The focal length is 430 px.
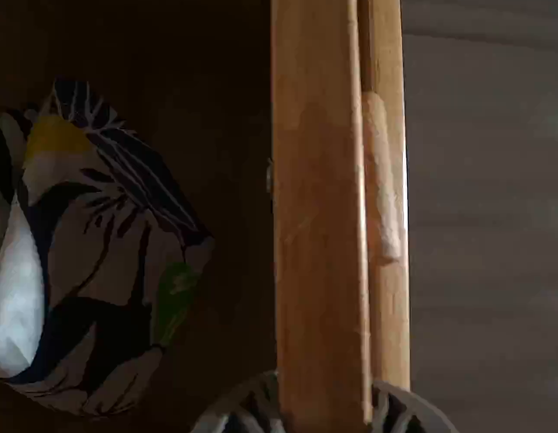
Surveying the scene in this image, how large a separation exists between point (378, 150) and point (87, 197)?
6.05 inches

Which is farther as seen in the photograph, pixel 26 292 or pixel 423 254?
pixel 423 254

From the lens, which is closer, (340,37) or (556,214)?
(340,37)

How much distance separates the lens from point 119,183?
247 millimetres

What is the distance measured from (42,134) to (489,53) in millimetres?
1095

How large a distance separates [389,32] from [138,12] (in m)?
0.248

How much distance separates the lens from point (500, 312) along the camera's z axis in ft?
3.308

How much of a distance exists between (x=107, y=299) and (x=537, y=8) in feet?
4.140

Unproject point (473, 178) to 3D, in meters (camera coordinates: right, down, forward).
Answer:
(0.484, -0.100, 1.014)

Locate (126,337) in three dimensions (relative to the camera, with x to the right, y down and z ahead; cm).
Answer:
(-8.7, 6.7, 23.8)

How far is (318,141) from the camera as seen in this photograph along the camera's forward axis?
0.098 meters

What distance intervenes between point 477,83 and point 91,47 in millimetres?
958

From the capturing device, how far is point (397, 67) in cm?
17.2

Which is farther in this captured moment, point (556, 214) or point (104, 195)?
point (556, 214)

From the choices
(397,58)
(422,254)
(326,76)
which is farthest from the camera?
(422,254)

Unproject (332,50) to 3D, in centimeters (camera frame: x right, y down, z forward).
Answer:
(1.3, -4.0, 10.2)

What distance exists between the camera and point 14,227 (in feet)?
0.605

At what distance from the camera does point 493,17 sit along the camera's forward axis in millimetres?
1016

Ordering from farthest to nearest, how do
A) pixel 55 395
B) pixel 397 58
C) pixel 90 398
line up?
pixel 90 398, pixel 55 395, pixel 397 58

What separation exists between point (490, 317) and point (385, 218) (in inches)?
40.15

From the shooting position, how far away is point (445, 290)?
1.004 m

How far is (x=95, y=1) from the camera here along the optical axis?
321 mm

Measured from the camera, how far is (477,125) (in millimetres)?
1015
